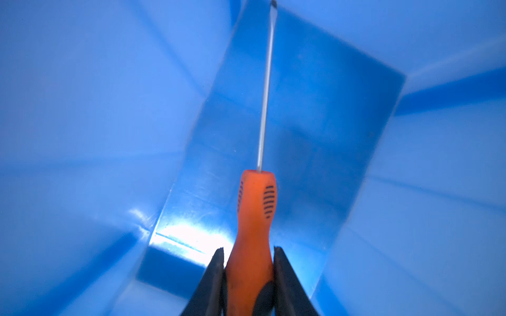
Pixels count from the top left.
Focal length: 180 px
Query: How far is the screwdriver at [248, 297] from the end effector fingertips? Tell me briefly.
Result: From the fingertips, the distance to the screwdriver at [248, 297] comes to 3 cm.
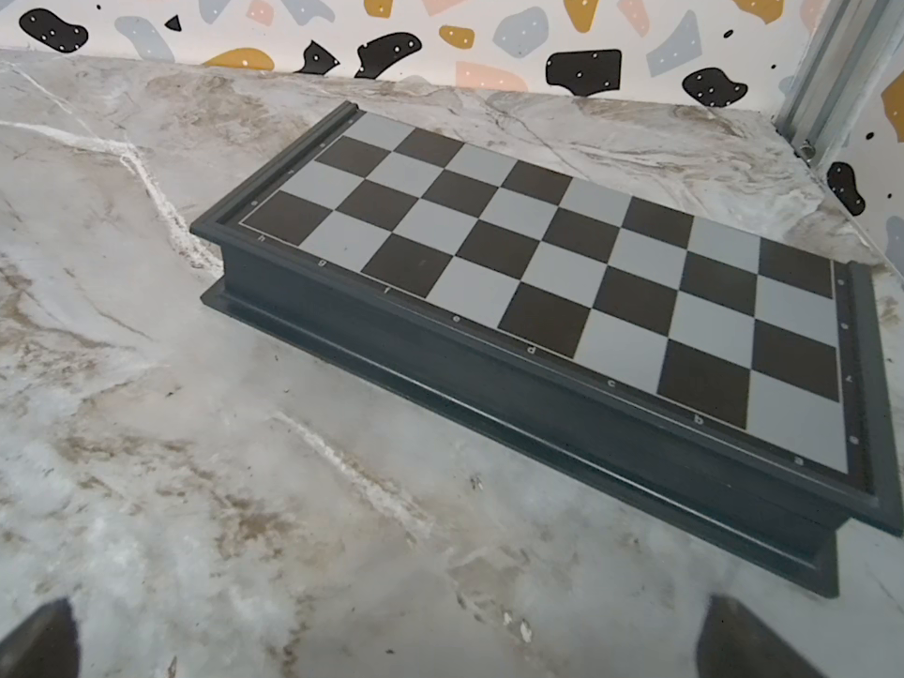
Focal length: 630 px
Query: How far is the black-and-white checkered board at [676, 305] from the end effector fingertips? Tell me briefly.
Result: From the fingertips, the distance to the black-and-white checkered board at [676, 305] comes to 18 cm.
